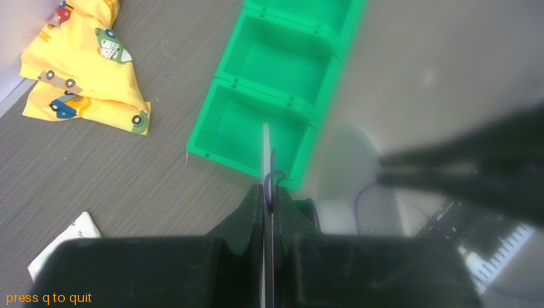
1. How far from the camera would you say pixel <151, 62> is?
518 mm
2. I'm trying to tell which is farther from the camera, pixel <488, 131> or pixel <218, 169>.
pixel <218, 169>
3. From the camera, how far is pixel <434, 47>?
484 mm
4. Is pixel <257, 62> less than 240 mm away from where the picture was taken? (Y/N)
N
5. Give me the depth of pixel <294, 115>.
435 mm
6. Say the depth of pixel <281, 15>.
426 mm
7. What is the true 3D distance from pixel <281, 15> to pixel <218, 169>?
269 mm
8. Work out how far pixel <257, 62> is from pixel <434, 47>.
314 mm
